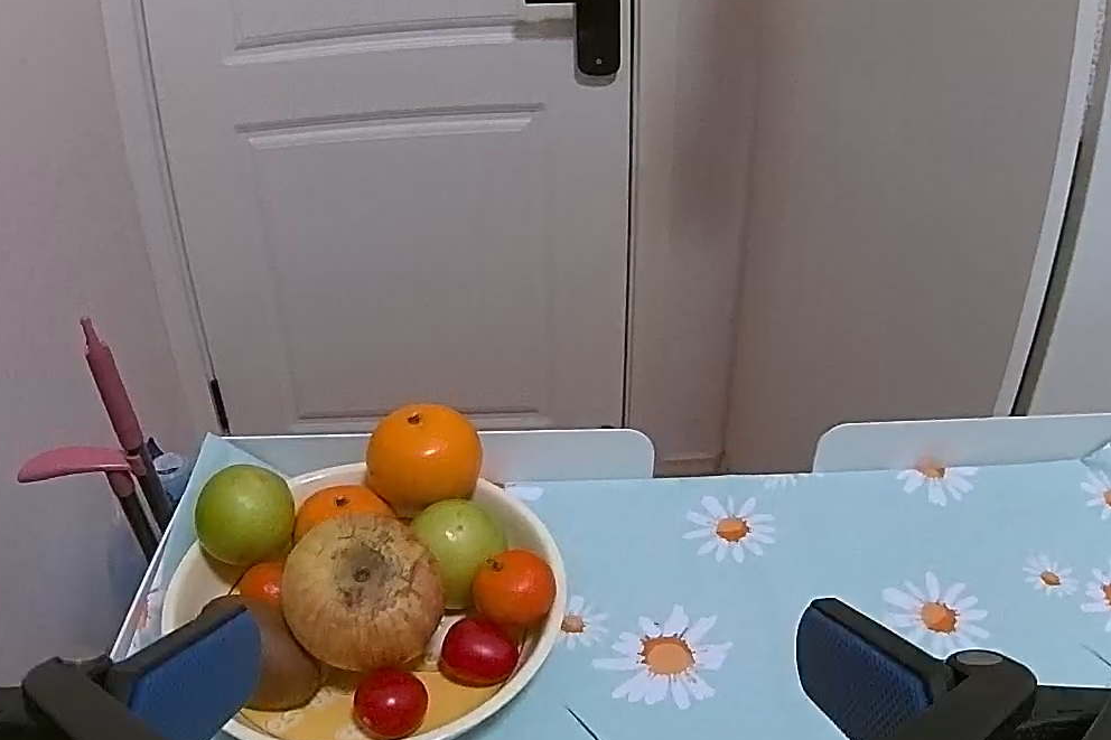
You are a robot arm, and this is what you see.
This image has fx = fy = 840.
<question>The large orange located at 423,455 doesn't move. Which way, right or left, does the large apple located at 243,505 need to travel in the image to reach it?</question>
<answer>Right.</answer>
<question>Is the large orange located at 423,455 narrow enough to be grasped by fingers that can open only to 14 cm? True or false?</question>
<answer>True.</answer>
